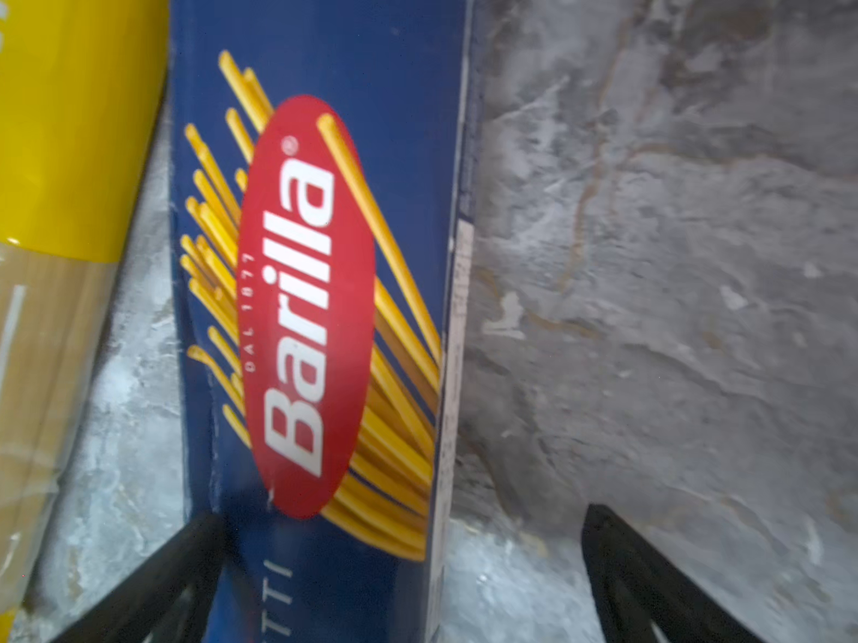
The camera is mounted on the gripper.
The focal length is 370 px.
(1) How far does the Barilla spaghetti box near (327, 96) lie from the point of view of this shot? Use m.
Solution: 0.073 m.
(2) left shift needed to align gripper with the Barilla spaghetti box?
Solution: Yes.
